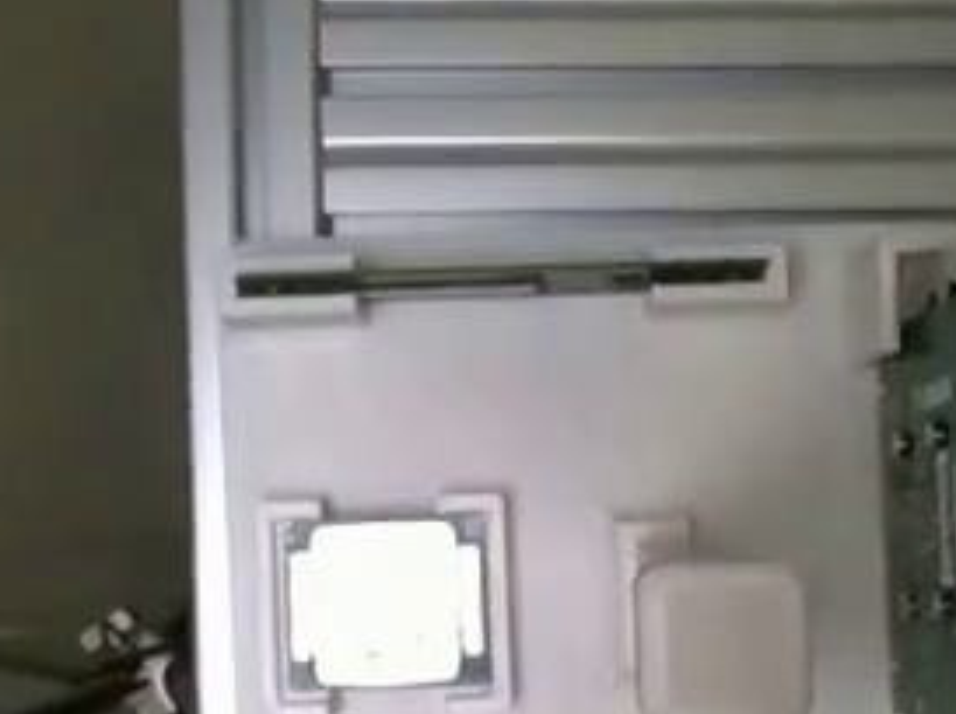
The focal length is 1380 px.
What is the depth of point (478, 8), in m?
0.380
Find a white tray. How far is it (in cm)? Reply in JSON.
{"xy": [541, 453], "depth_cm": 37.2}
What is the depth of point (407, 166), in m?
0.379
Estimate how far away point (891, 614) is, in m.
0.368
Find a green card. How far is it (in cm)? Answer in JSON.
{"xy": [936, 624], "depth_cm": 33.4}
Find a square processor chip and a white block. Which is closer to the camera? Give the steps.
Square processor chip: pixel (383, 610), depth ≈ 35.9 cm
White block: pixel (719, 649), depth ≈ 23.2 cm
Comparison: 23.2 < 35.9
Closer to the camera: white block
